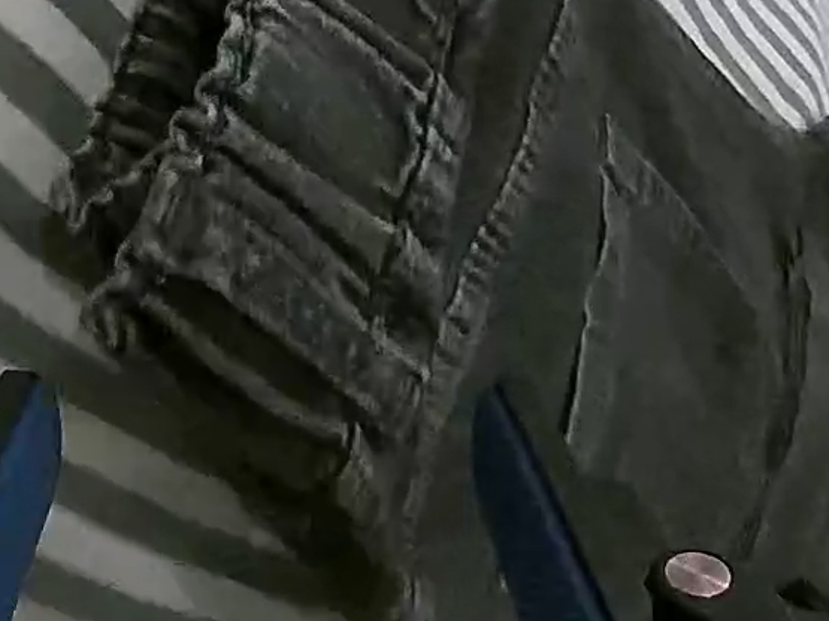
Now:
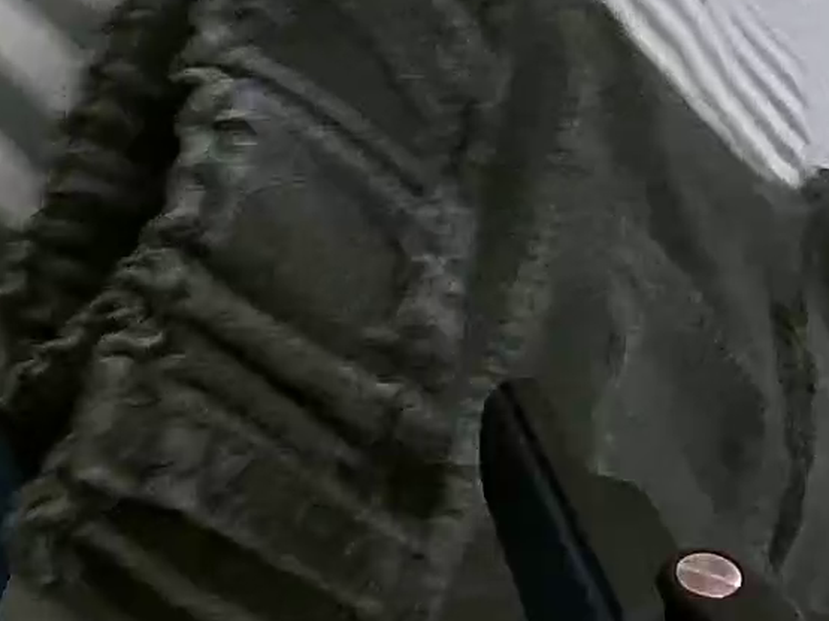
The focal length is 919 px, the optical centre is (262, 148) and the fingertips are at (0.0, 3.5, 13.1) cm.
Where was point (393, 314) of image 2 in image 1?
[397, 173]
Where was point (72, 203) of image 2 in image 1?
[135, 83]
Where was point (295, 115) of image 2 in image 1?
[313, 10]
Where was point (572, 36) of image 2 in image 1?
out of view
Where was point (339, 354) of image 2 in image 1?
[349, 194]
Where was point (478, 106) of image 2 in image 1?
[471, 15]
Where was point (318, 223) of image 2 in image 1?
[333, 92]
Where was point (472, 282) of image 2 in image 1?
[465, 157]
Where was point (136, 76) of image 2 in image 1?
out of view
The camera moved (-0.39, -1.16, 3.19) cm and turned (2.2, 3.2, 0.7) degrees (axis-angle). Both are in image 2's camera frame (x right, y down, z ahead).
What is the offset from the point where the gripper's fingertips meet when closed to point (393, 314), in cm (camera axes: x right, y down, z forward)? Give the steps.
Same point in image 1: (397, 173)
Lens distortion: small
With the camera's turn undone = (397, 173) rotated by (-2.2, -3.2, -0.7) degrees = (346, 207)
Parallax in y = 207 - 314 = -107 px
Pixels from centre = 207 - 148 = 59 px
Depth = (focal length * move down - pixels from centre * move ahead) / parallax = (919 * (-1.16) - 59 * 3.19) / (-107) = (-1066.04 - 188.21) / (-107) = -1254.25 / (-107) = 11.7 cm
Right of the camera = (x - centre x) * depth / focal length = (393 - 262) * 11.7 / 919 = 1.7 cm
Down from the camera = (y - centre y) * depth / focal length = (314 - 148) * 11.7 / 919 = 2.1 cm
From the fingertips = (right, down, depth) - fingertips = (1.7, 2.1, 11.7) - (0.0, 3.5, 13.1) = (1.7, -1.4, -1.4) cm
Between the fingers? maybe
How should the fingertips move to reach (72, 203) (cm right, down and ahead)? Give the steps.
Same point in image 1: (135, 83)
Lens distortion: small
With the camera's turn undone = (135, 83) rotated by (-2.2, -3.2, -0.7) degrees = (82, 120)
Parallax in y = 120 - 203 = -83 px
Pixels from centre = 120 - 148 = -28 px
Depth = (focal length * move down - pixels from centre * move ahead) / parallax = (919 * (-1.16) - (-28) * 3.19) / (-83) = (-1066.04 - (-89.32)) / (-83) = -976.72 / (-83) = 11.8 cm
Right of the camera = (x - centre x) * depth / focal length = (72 - 262) * 11.8 / 919 = -2.4 cm
Down from the camera = (y - centre y) * depth / focal length = (203 - 148) * 11.8 / 919 = 0.7 cm
From the fingertips = (right, down, depth) - fingertips = (-2.4, 0.7, 11.8) - (0.0, 3.5, 13.1) = (-2.4, -2.8, -1.3) cm
Between the fingers? no
